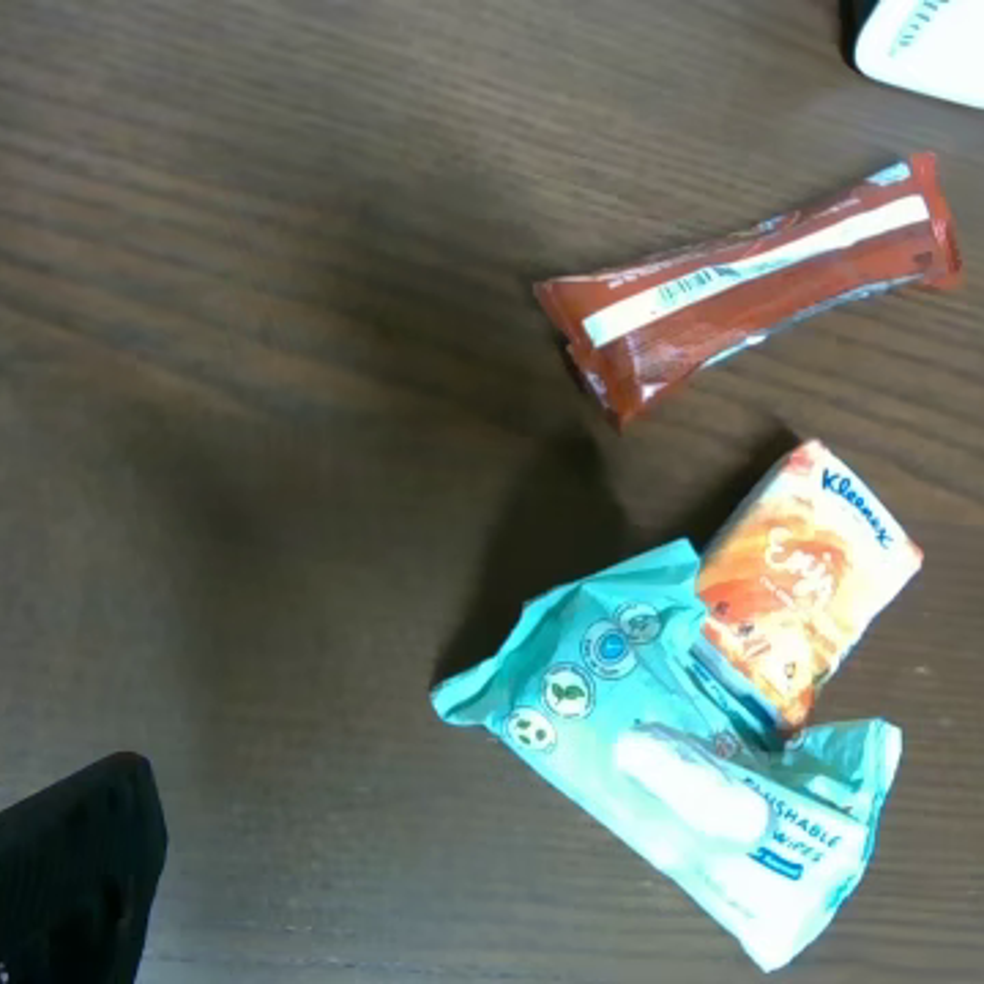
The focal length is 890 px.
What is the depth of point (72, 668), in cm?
21.5
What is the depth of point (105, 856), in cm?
8.9
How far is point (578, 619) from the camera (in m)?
0.213
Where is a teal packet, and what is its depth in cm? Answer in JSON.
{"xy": [747, 815], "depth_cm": 21.0}
